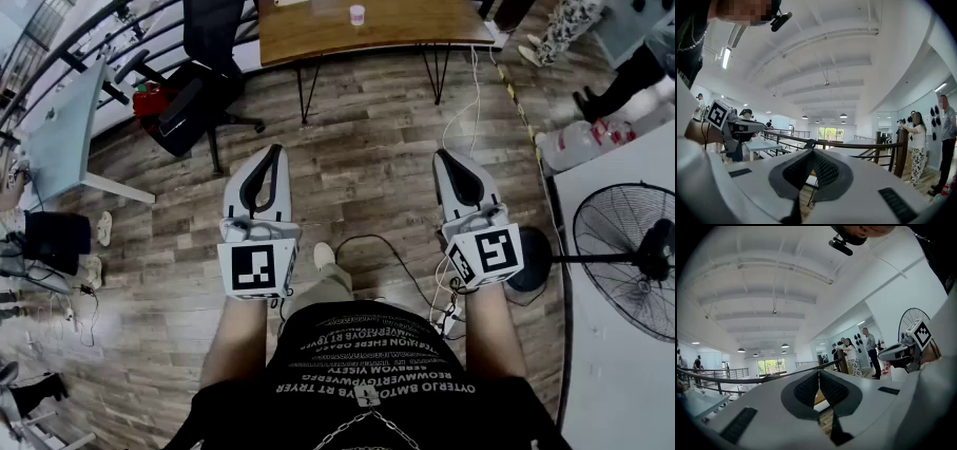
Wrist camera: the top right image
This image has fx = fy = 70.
Along the viewing direction, how far away is the point at (805,71)?
Somewhere near 2.84 m.
Where along the depth axis is the railing @ (851,145), counting from the camera?
Estimated at 1.13 m.
From this vantage point, how far off is the point at (846,60)?
2.18 m.
